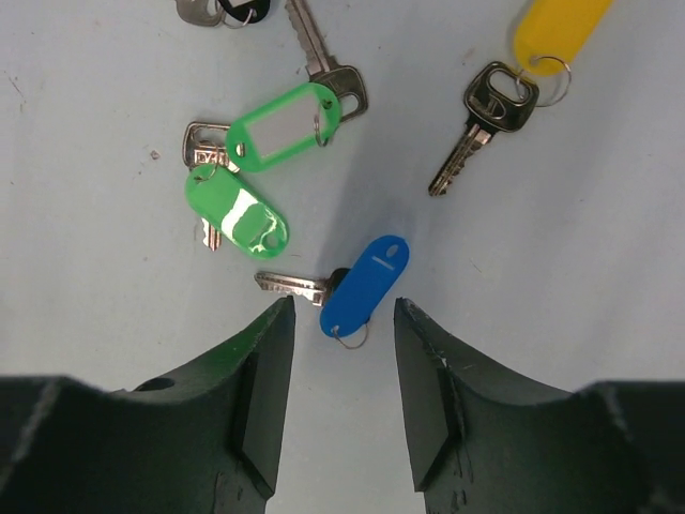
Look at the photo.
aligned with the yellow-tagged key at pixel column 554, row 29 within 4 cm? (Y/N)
N
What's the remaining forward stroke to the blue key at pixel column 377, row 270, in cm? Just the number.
1.9
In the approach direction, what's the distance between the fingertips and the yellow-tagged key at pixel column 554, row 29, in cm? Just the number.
7.0
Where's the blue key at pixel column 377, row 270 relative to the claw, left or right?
right
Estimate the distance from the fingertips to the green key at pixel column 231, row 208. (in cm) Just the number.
6.5
